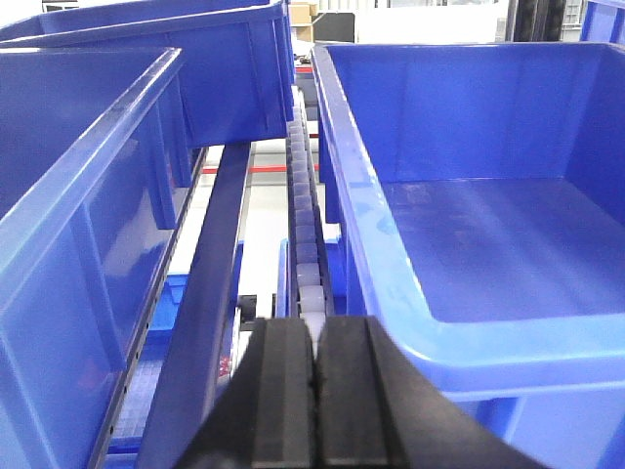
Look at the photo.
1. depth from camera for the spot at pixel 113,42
The spot at pixel 113,42 lies at roughly 22.5 in from the camera.
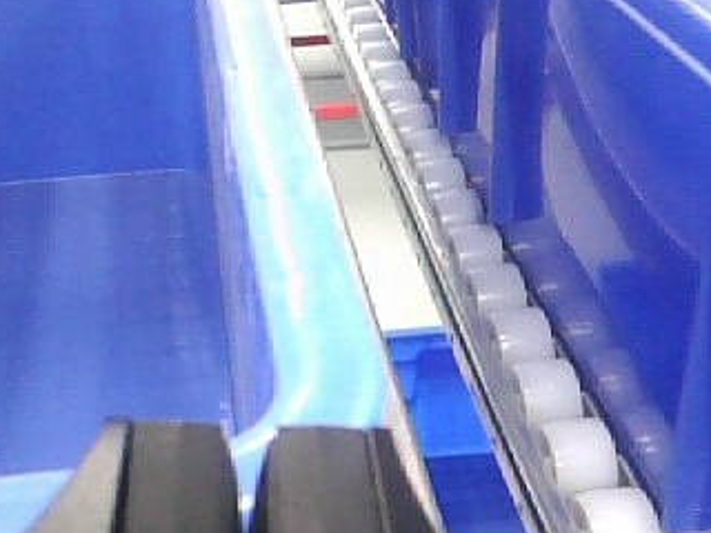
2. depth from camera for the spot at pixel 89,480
The spot at pixel 89,480 lies at roughly 4.0 in from the camera.
